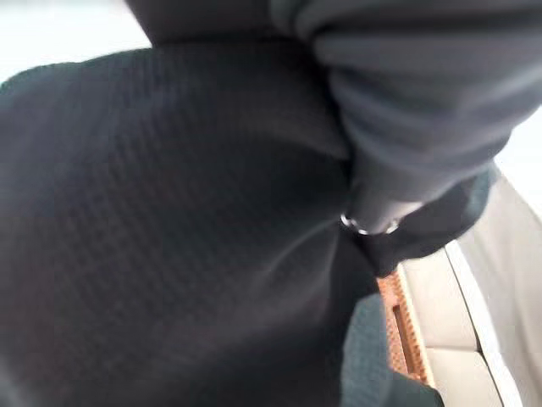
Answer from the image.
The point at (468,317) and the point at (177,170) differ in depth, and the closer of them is the point at (177,170).
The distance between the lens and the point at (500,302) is 0.385 m.
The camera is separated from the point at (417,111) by 0.062 m.
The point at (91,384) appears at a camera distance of 0.065 m.
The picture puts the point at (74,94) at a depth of 0.064 m.
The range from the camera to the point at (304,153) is 0.069 m.
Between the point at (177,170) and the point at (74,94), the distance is 0.035 m.
